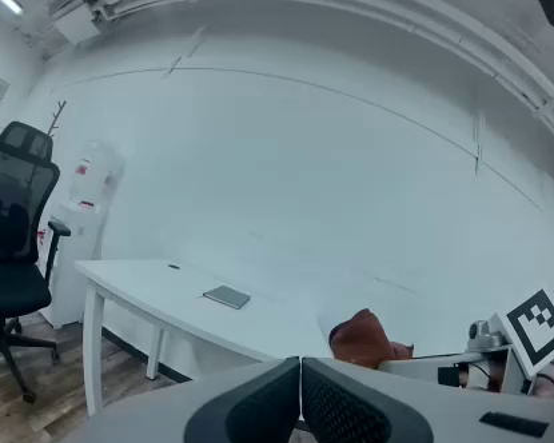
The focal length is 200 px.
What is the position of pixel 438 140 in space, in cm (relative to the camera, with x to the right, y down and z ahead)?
(116.1, -66.2, 122.7)

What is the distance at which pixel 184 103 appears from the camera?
148.2 cm

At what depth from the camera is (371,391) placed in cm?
5.5

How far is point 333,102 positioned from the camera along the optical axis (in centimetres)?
134.3

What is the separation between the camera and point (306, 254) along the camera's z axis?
112.5cm

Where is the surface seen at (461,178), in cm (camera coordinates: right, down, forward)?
(132.0, -38.9, 115.4)

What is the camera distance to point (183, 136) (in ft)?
4.607

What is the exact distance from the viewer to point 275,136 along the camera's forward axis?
1.315 meters

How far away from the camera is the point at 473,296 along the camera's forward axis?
3.158 feet

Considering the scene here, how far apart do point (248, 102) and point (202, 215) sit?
86.8 centimetres

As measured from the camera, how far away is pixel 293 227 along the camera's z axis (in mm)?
1168

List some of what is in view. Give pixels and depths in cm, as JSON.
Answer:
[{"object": "cloth", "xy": [369, 338], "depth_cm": 17.1}]

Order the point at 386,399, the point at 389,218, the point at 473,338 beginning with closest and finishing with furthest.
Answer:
the point at 386,399, the point at 473,338, the point at 389,218

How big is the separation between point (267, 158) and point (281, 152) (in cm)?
9.0

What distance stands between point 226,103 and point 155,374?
6.334 ft

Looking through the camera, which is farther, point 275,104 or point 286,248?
point 275,104

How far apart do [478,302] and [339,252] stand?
1.140 meters

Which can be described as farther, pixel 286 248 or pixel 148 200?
pixel 148 200
